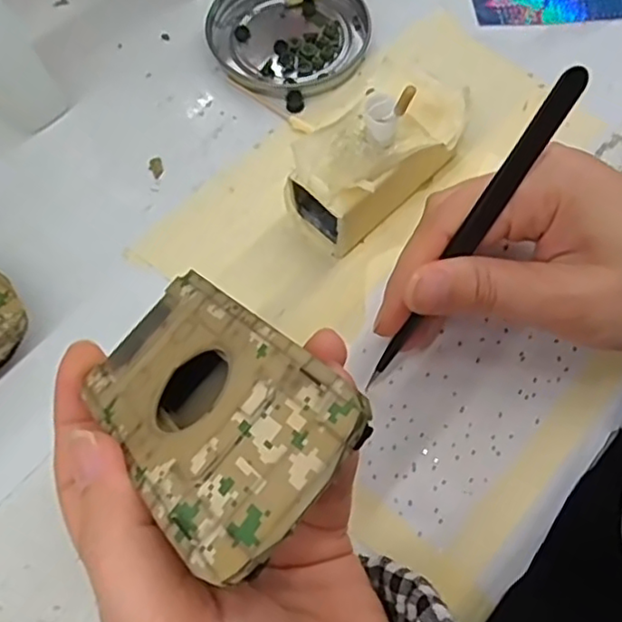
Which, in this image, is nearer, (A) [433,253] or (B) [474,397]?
(A) [433,253]

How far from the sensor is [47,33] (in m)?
0.344

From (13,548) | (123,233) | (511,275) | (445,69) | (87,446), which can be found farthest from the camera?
(445,69)

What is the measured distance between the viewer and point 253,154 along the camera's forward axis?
30.6 centimetres

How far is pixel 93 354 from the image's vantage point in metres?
0.206

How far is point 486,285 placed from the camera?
0.683 ft

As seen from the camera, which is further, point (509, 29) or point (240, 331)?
point (509, 29)

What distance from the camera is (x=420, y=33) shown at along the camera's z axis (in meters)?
0.333

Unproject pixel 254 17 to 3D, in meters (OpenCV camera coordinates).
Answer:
(-0.028, -0.150, 0.339)

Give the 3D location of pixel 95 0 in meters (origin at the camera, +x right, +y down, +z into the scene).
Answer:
(-0.111, -0.161, 0.354)

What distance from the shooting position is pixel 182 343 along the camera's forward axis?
0.600ft

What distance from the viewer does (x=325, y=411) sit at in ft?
0.449

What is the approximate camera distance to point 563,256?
20.8 cm

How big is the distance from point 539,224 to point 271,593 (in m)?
0.142

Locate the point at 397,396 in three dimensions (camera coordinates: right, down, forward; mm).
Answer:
(35, 34, 252)

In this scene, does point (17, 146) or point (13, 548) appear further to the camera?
point (17, 146)

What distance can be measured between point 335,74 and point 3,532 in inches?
9.54

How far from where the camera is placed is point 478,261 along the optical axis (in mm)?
211

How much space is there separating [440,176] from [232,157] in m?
0.097

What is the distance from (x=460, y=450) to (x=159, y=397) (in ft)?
0.396

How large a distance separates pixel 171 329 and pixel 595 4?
29.1 centimetres

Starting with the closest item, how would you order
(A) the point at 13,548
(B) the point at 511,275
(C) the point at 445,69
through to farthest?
(B) the point at 511,275 < (A) the point at 13,548 < (C) the point at 445,69

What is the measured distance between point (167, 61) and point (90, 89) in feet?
0.129
